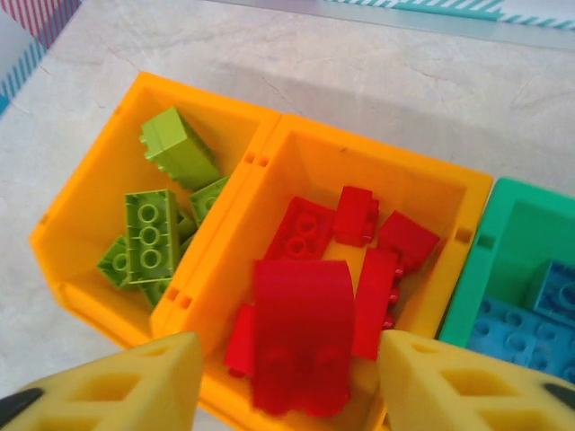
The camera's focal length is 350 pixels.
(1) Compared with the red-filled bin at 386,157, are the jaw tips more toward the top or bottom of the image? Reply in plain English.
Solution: The jaw tips are nearer the bottom of the image than the red-filled bin at 386,157.
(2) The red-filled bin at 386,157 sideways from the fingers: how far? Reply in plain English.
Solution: Seen from the wrist camera, the red-filled bin at 386,157 is offset from the fingertips by 2.1 inches right.
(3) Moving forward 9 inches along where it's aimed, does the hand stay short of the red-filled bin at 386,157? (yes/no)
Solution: No.
